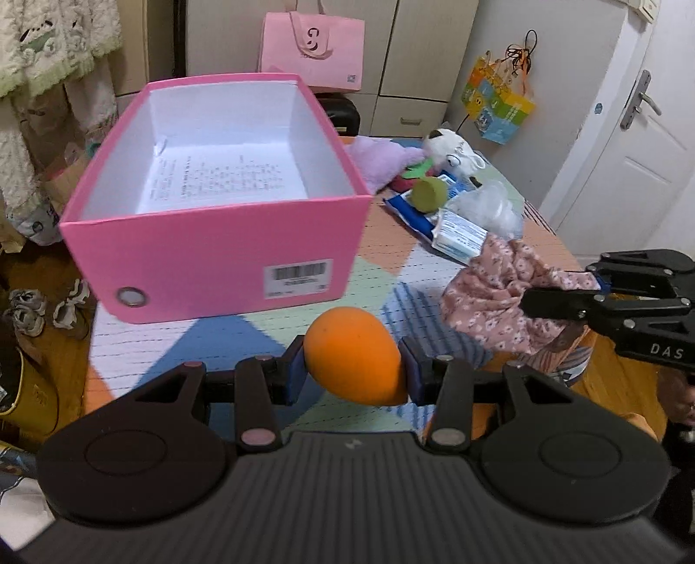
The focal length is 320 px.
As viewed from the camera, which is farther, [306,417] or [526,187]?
[526,187]

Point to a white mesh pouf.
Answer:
(491, 208)

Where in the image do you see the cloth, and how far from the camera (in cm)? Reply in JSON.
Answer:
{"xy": [499, 295], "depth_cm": 19.6}

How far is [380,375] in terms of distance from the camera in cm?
12.6

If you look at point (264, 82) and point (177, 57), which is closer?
point (264, 82)

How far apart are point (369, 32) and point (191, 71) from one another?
2.006 feet

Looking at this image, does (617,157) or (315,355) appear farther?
(617,157)

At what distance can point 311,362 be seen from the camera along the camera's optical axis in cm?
13.2

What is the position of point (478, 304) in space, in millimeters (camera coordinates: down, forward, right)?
(24, 201, 84)

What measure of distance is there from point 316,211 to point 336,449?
0.493ft

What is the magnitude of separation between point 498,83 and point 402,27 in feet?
1.338

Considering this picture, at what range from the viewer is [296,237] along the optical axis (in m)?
0.200

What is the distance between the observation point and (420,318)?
0.276 metres

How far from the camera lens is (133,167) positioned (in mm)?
277

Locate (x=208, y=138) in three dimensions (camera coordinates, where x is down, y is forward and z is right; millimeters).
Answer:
(-177, 387, -195)

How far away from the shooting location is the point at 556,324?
0.179 m

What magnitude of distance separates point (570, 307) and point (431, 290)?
0.499 feet

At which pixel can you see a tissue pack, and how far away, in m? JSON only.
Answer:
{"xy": [460, 236], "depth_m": 0.316}

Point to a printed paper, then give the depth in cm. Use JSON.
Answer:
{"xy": [221, 177], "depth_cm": 35.6}

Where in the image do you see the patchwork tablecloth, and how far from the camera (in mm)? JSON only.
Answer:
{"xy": [182, 347], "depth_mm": 217}

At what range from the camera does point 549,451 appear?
0.049 metres

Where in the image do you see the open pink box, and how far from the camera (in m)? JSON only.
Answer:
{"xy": [217, 242], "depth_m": 0.183}

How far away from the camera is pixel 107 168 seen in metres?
0.207
